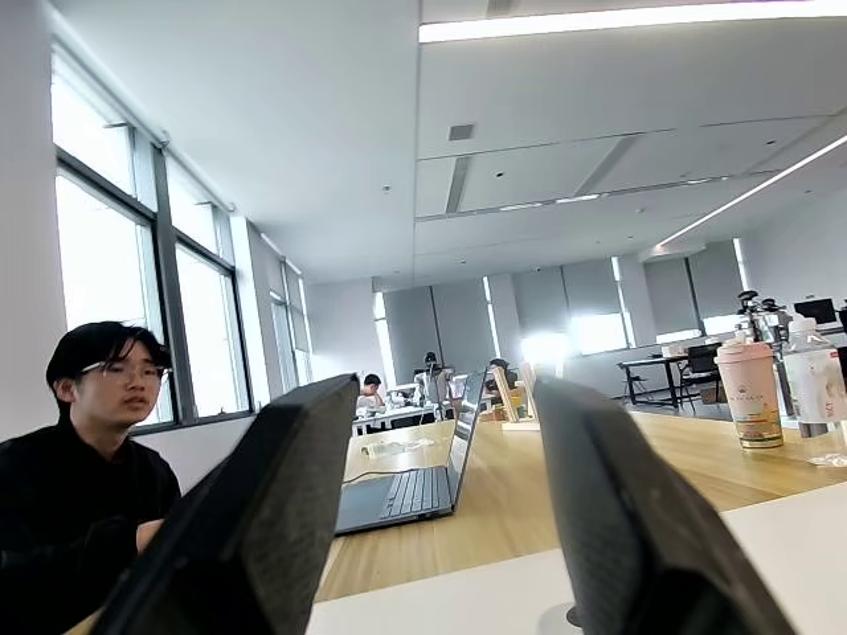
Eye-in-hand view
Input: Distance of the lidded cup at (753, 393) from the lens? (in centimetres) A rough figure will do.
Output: 59 centimetres
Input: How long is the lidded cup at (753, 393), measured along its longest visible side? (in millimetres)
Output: 161 millimetres
